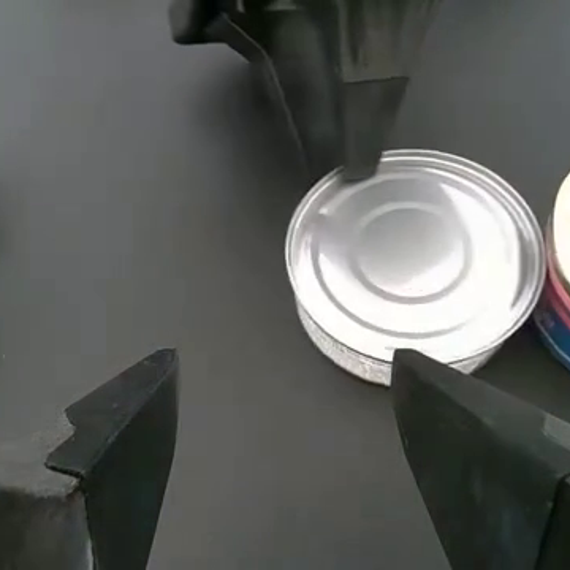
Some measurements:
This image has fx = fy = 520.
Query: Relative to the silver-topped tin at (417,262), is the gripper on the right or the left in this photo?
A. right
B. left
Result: B.
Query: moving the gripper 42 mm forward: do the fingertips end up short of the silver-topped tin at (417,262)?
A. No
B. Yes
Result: B.
